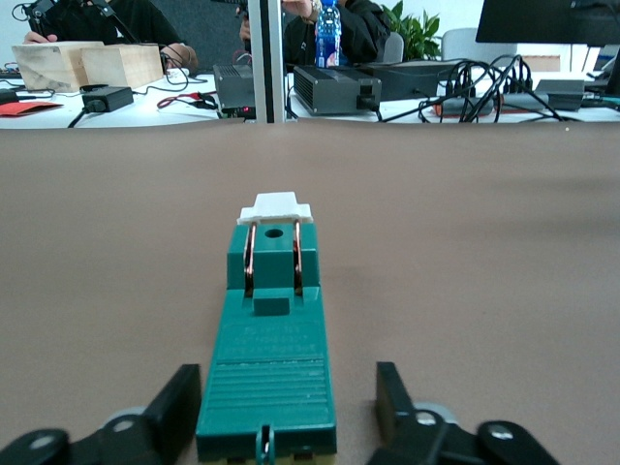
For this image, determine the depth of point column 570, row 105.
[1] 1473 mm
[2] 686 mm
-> 2
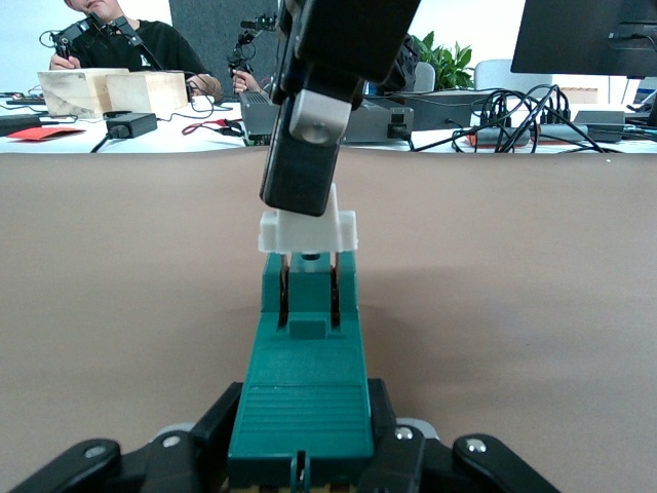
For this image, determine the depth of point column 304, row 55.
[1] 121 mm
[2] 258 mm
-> 1
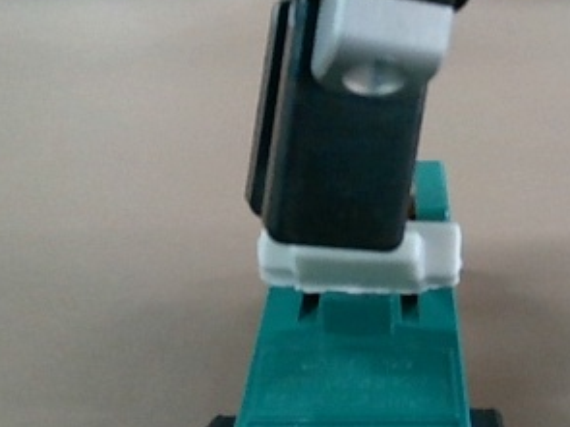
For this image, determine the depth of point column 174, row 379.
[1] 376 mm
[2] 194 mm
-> 2
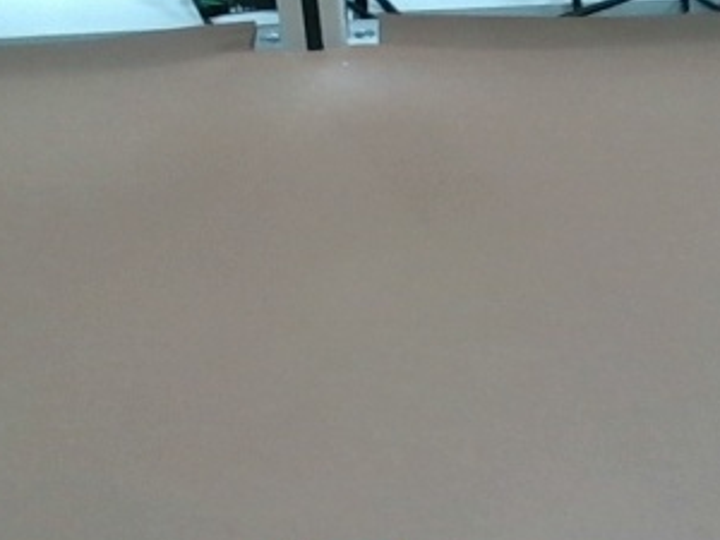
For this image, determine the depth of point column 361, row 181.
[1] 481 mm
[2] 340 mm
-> 1
